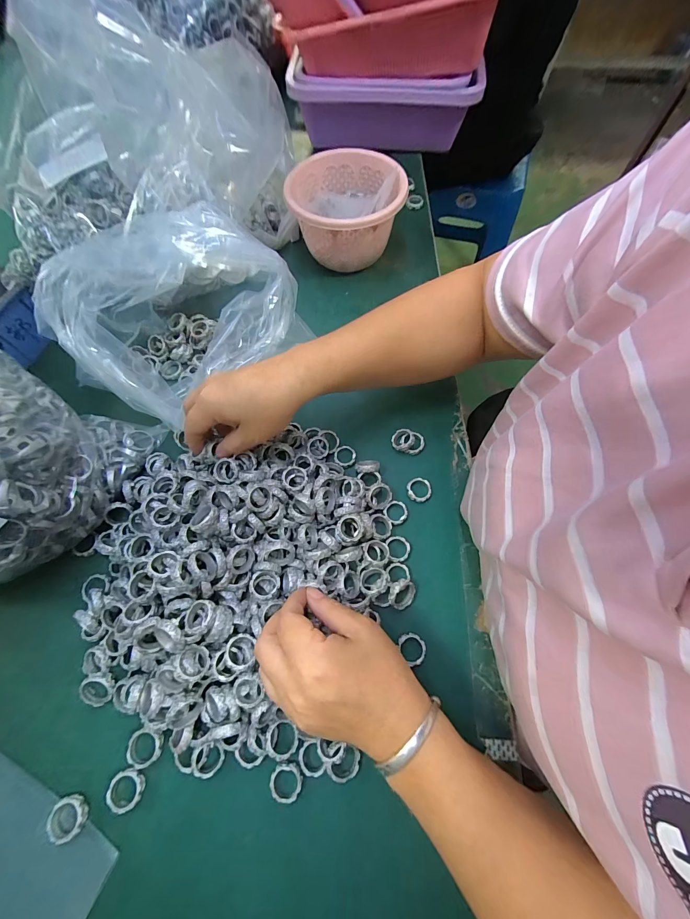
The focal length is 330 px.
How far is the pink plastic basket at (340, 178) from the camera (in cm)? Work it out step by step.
Endpoints: (283, 193), (408, 193)
Physical span ≈ 16.8 cm
Span in pixels = 408 - 283 = 125 px
Depth = focal length × physical span / span in pixels = 330 × 16.8 / 125 = 44.4 cm
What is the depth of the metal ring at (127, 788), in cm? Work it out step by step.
Endpoints: (125, 769), (125, 813)
Physical span ≈ 3.4 cm
Span in pixels = 813 - 769 = 44 px
Depth = focal length × physical span / span in pixels = 330 × 3.4 / 44 = 25.5 cm
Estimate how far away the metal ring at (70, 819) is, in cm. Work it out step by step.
Endpoints: (81, 795), (54, 844)
Physical span ≈ 4.2 cm
Span in pixels = √((81 - 54)² + (844 - 795)²) = 56 px
Depth = focal length × physical span / span in pixels = 330 × 4.2 / 56 = 24.8 cm
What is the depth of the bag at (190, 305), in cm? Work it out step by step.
Endpoints: (78, 377), (264, 244)
Physical span ≈ 24.1 cm
Span in pixels = √((264 - 78)² + (377 - 244)²) = 229 px
Depth = focal length × physical span / span in pixels = 330 × 24.1 / 229 = 34.7 cm
